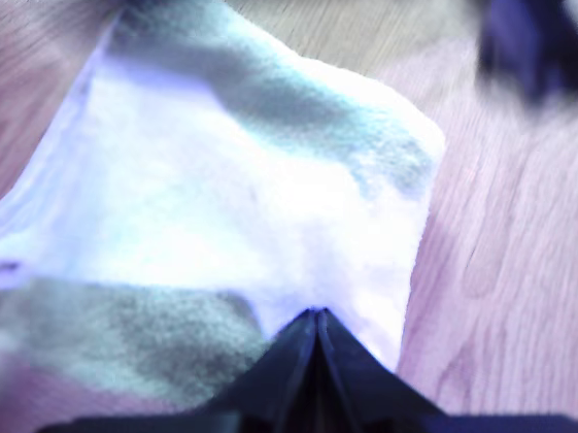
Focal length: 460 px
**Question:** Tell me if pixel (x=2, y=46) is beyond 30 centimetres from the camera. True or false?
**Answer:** false

